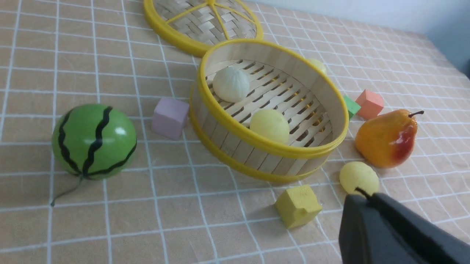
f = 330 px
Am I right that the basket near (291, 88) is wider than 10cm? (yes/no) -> yes
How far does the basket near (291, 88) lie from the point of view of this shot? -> 53.4cm
